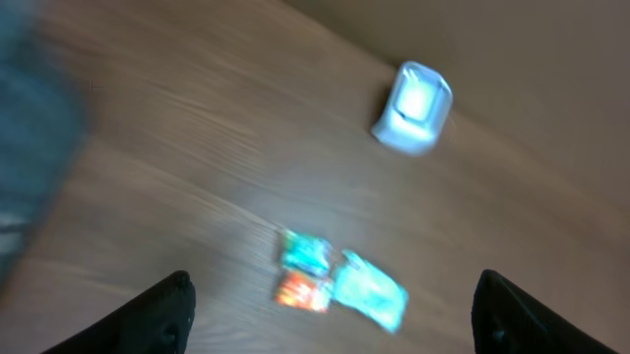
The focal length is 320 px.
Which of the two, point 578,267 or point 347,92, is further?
point 578,267

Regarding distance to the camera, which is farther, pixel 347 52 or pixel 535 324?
pixel 347 52

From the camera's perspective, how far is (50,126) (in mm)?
411

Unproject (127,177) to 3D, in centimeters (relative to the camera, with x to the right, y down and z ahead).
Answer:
(-27.0, -0.1, 45.5)

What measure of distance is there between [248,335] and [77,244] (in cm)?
26.4

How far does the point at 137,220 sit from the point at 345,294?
1.058 feet

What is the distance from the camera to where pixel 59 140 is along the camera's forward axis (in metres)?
0.411

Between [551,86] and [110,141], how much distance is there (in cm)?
70.6

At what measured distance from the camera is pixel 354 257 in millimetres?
516

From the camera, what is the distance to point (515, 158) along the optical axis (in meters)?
0.684

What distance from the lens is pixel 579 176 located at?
71.2cm

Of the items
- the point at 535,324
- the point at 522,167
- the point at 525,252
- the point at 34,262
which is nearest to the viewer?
the point at 535,324

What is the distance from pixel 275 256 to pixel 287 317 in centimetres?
9.3

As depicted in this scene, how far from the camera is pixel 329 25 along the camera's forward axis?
611 mm

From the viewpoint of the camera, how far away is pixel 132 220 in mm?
446

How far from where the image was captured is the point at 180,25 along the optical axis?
0.524 m

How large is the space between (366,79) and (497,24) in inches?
8.91

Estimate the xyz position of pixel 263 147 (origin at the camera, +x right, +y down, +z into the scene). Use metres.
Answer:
(-0.086, -0.051, 0.524)

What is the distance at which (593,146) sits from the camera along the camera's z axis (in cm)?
61.6

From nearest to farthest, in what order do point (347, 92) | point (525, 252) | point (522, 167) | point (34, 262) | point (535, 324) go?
point (535, 324) < point (34, 262) < point (347, 92) < point (525, 252) < point (522, 167)

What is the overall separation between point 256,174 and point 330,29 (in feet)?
1.049

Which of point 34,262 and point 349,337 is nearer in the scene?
point 34,262

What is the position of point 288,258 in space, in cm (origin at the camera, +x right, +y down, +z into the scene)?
(-4.0, 11.8, 47.1)
